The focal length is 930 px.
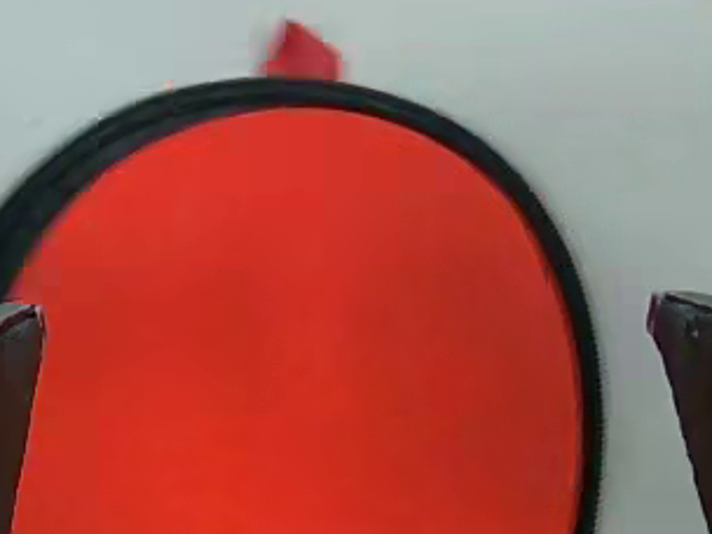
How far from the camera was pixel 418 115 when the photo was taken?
25.4 cm

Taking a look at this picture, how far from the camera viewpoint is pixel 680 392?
10.4 centimetres

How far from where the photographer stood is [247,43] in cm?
27.1

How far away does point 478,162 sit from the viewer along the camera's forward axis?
0.246 m

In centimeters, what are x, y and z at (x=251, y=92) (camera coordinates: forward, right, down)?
(26.1, -3.0, -5.0)

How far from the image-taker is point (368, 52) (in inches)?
10.52

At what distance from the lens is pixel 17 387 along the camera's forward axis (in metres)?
0.091

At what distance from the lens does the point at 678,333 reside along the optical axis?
0.104 metres

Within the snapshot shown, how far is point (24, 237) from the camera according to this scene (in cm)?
24.6

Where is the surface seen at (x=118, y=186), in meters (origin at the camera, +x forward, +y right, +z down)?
(0.251, -0.066, -0.022)

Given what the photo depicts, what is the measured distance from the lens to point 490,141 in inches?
9.93

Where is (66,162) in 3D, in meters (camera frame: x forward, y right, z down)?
(0.257, -0.083, -0.030)
